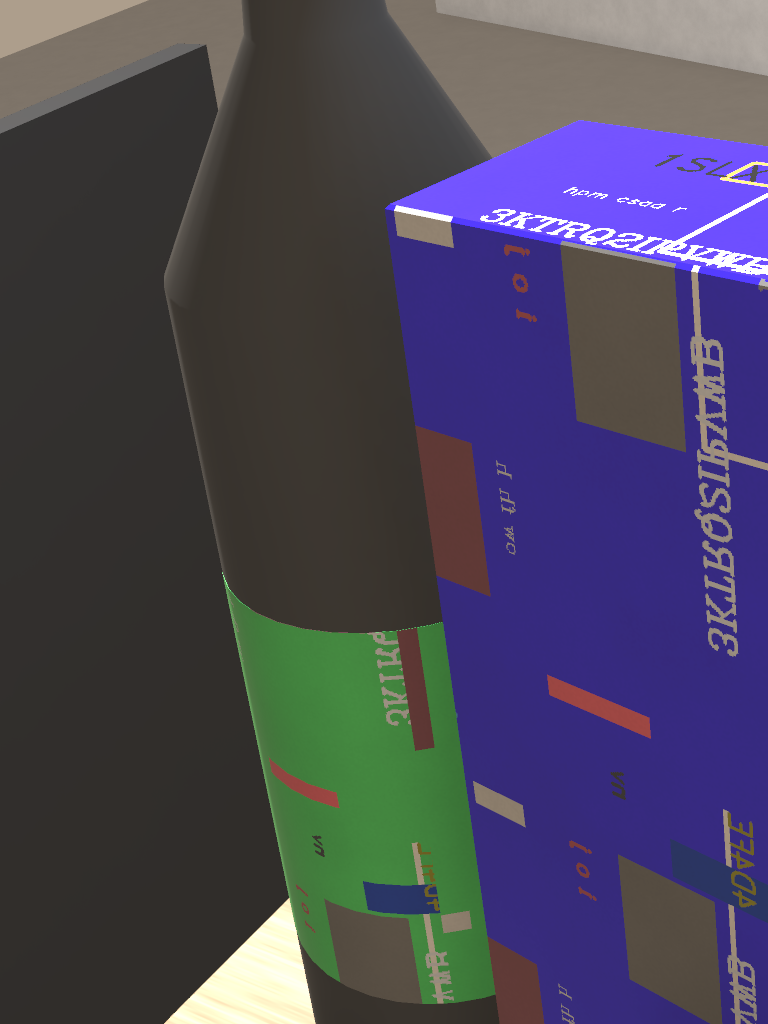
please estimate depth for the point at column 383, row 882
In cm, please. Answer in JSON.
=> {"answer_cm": 45}
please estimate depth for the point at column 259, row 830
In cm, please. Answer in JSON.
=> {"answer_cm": 110}
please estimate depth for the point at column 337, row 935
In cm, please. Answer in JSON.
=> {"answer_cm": 47}
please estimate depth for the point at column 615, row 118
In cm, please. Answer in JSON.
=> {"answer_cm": 444}
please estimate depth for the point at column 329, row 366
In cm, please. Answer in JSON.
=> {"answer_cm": 38}
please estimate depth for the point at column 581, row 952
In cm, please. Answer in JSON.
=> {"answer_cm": 40}
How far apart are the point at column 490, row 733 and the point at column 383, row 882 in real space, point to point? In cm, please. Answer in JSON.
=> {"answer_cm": 8}
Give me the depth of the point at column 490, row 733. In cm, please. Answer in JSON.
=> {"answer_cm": 39}
